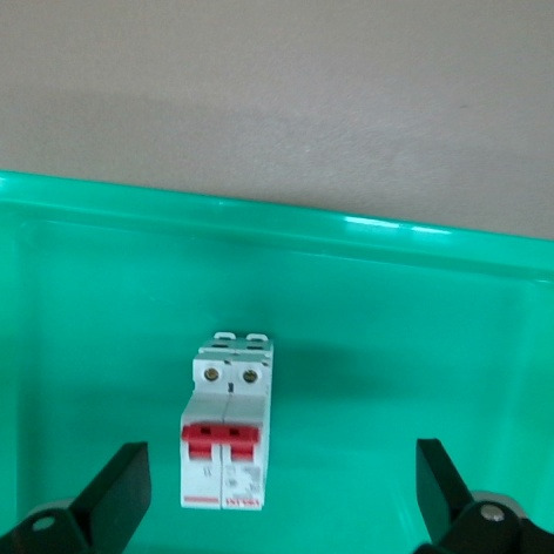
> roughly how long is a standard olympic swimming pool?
50 metres
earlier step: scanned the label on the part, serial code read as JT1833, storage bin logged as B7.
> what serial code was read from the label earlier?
the serial code was JT1833.
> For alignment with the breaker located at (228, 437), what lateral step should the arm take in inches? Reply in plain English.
Lining my fingers up with the breaker located at (228, 437) takes a sideways move of 0.9 in left.
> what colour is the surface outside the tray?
it's a greyish beige.
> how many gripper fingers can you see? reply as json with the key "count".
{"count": 2}
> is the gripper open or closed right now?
it's open
